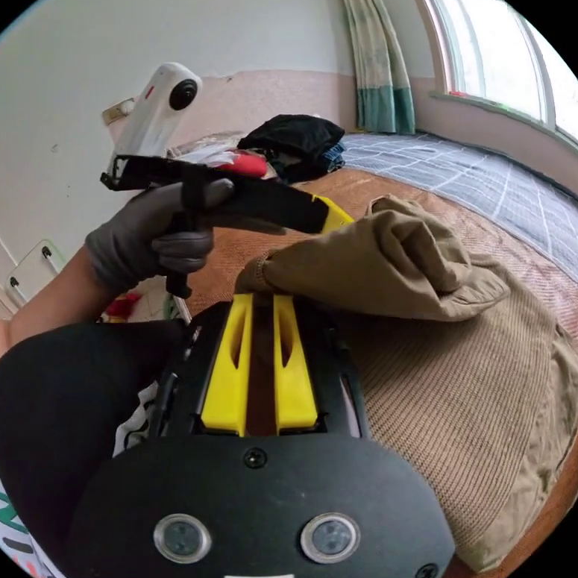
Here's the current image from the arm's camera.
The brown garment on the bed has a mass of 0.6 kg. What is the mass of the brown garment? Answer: 0.6 kg
Can you tell how far the sweater at pixel [432, 353] is from the camera in millimetres? A rough figure will do. Answer: 233
What's the distance from my viewpoint to point [327, 159] in millimetres? A rough figure will do. Answer: 769
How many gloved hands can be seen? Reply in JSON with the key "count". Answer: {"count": 1}
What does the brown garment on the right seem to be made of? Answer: Ribbed knit and woven fabric
What's the distance to point [387, 403] from the camera position in millimetres? A rough figure will do. Answer: 206
As seen in the photo, which lies farther from the camera: point [359, 136] or point [211, 130]? Answer: point [359, 136]
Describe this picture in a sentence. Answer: A gloved hand holds a black gripper with yellow fingers at a brown garment on a bed, with another gripper's yellow jaws in front and a curtained window behind.
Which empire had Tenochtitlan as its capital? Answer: The Aztec Empire
